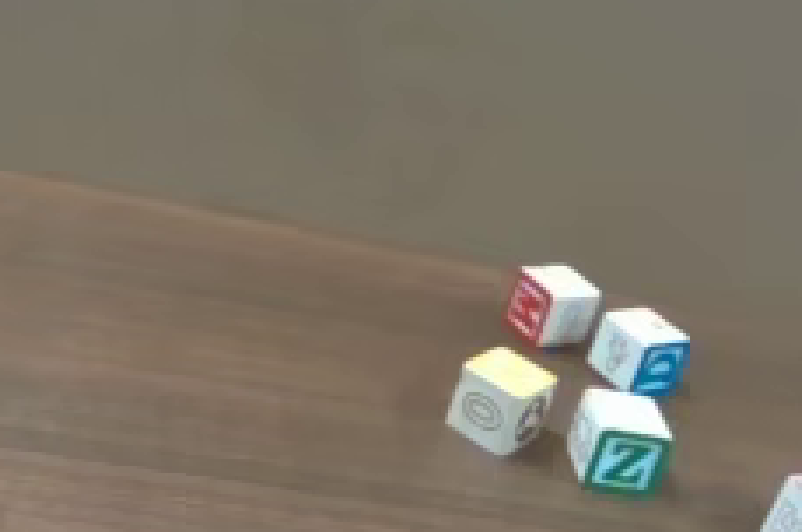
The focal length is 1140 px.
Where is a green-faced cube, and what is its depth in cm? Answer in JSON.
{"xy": [621, 435], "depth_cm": 44.7}
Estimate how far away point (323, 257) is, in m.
0.601
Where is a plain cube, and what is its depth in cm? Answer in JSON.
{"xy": [502, 393], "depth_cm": 46.0}
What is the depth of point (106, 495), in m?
0.395
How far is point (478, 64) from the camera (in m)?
0.582
